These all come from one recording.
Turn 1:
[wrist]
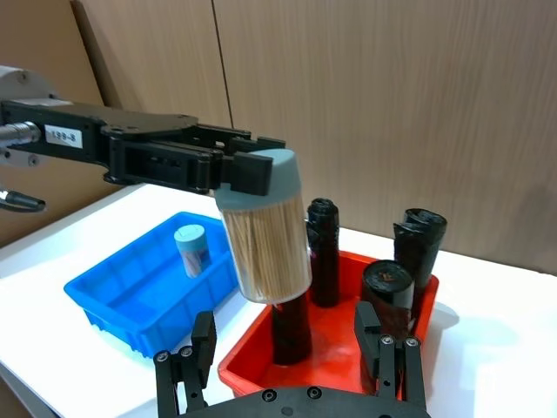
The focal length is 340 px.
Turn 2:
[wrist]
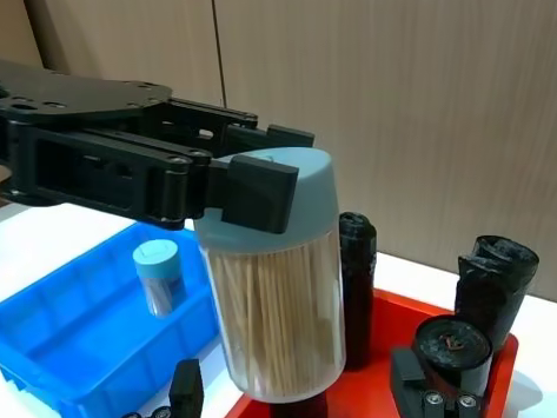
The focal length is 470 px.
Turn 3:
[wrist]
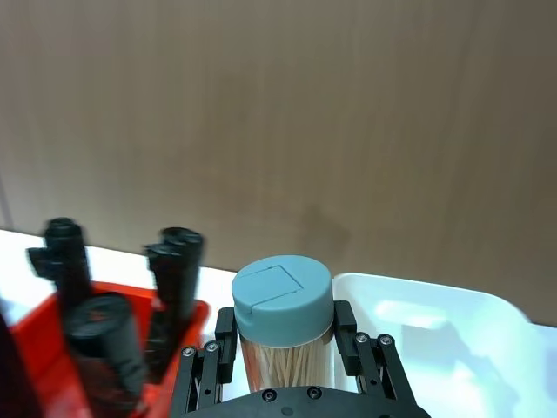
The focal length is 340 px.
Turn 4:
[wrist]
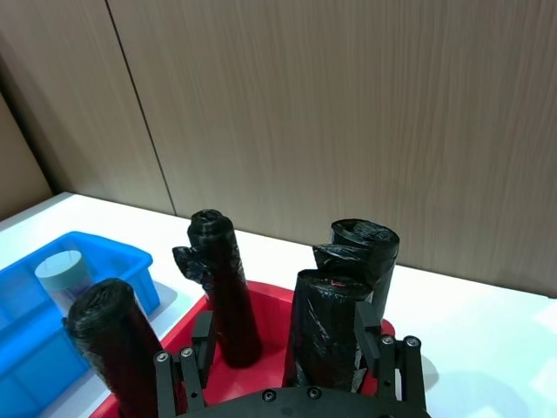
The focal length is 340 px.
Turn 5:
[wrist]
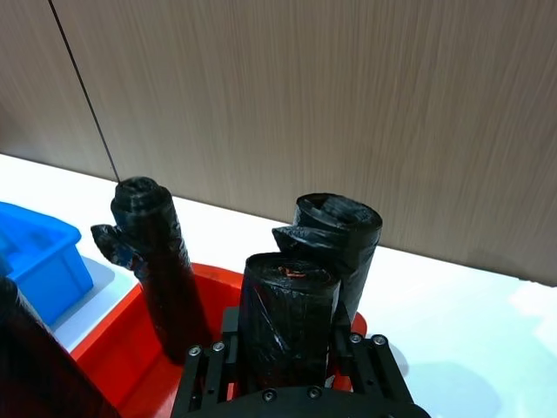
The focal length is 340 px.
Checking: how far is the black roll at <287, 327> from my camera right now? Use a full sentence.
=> The distance between the camera and the black roll at <287, 327> comes out to 13.3 cm.
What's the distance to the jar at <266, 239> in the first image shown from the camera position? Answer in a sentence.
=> Looking through the camera, the jar at <266, 239> in the first image shown is about 18.6 cm away.
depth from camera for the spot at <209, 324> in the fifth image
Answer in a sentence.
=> The spot at <209, 324> in the fifth image sits 29.6 cm from the camera.
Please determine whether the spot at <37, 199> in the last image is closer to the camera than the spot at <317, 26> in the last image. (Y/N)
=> N
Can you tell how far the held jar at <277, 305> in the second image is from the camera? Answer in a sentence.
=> From where the picture was taken, the held jar at <277, 305> in the second image is about 14.8 cm away.
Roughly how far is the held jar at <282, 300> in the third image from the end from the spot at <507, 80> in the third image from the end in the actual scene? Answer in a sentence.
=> Measured in 3D, the distance from the held jar at <282, 300> in the third image from the end to the spot at <507, 80> in the third image from the end is 40.0 cm.
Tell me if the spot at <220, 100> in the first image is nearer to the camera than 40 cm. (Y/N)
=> N
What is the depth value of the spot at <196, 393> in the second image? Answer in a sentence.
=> Seen from the camera, the spot at <196, 393> in the second image lies at a depth of 15.0 cm.
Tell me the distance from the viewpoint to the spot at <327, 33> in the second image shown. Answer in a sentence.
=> The camera sees the spot at <327, 33> in the second image shown at a depth of 54.7 cm.
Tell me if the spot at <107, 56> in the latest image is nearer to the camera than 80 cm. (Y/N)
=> Y
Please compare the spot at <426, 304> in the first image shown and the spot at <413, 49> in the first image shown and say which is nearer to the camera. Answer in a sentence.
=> Of the spot at <413, 49> in the first image shown and the spot at <426, 304> in the first image shown, the one nearer the lens is the spot at <426, 304> in the first image shown.
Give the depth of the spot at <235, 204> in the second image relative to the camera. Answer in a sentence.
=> The range from the camera to the spot at <235, 204> in the second image is 12.9 cm.
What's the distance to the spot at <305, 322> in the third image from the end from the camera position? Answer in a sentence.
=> The camera sees the spot at <305, 322> in the third image from the end at a depth of 13.6 cm.
